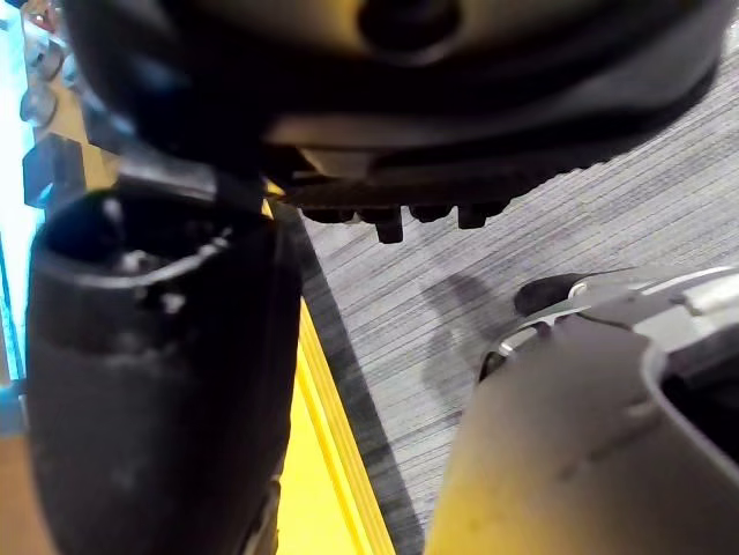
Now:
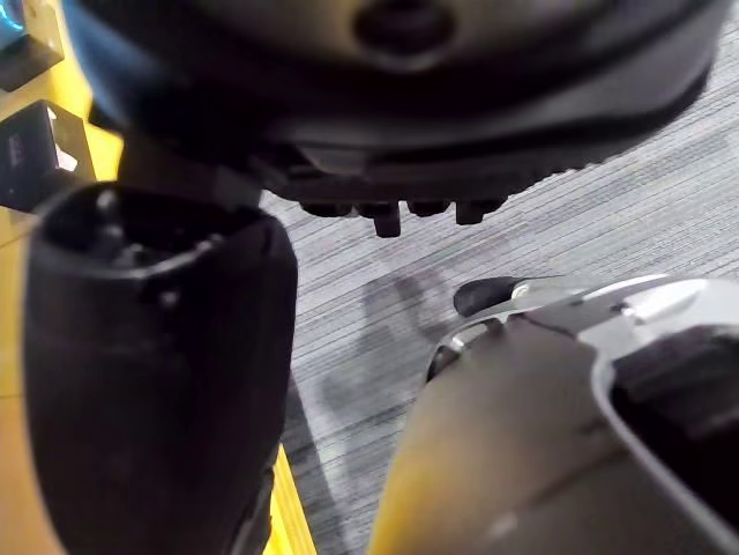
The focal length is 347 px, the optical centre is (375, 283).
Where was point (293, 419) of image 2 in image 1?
[369, 420]
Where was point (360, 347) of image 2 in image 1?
[425, 352]
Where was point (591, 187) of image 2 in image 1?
[663, 168]
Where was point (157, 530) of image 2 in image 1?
on the gripper
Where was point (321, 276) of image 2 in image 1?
[383, 286]
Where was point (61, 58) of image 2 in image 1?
hidden
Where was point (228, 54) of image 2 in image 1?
on the gripper
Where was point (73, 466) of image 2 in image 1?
on the gripper
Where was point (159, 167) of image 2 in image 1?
moved
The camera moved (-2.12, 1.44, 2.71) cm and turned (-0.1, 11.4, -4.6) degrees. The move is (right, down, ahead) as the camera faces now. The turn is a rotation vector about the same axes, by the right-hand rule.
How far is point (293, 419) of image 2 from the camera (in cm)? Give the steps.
In image 1: (369, 420)
Lens distortion: small
Without the rotation = (369, 420) rotated by (0.1, -11.4, 4.6) degrees = (287, 419)
Shift in x = 287 - 293 = -6 px, too small to triangulate
Estimated depth ≈ 64.4 cm
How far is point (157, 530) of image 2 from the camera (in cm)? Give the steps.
In image 1: it moves with the camera, so can't triangulate
Estimated depth ≈ 4.4 cm
